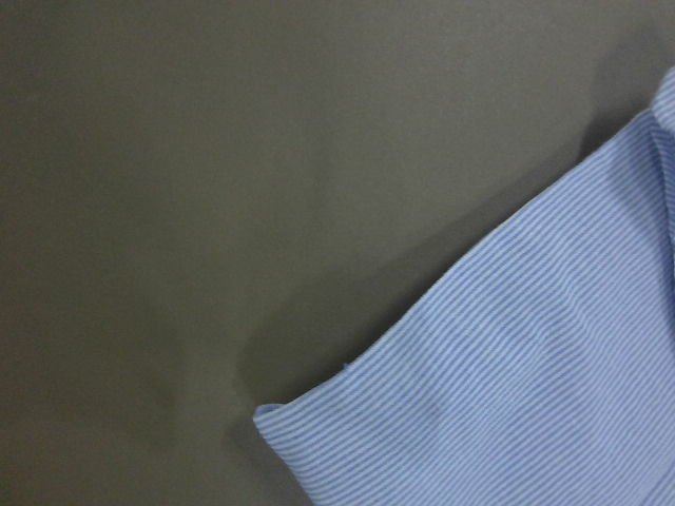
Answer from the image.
[request] checking depth order, the spot at 662,463 or the spot at 276,171 nearer the camera? Reply in plain English.
[reply] The spot at 276,171.
[request] Find the depth of the spot at 614,73. Reply in plain English.
[reply] That's 20.8 centimetres.
[request] Depth of the spot at 543,255 minus depth of the spot at 22,176? Reply in plain English.
[reply] Around 3.0 centimetres, I think.
[request] Find the distance between the spot at 500,468 and the camera. Reply in plain English.
[reply] I'd estimate 18.9 centimetres.
[request] Camera distance of the spot at 320,75? Reply in plain English.
[reply] 18.1 centimetres, roughly.
[request] Distance from the spot at 614,73 to the spot at 22,176? Reply in plain English.
[reply] Estimated: 23.1 centimetres.
[request] Not the pixel distance, the real one: how far is the spot at 543,255 from the spot at 276,171? Reply in plain English.
[reply] About 10.7 centimetres.
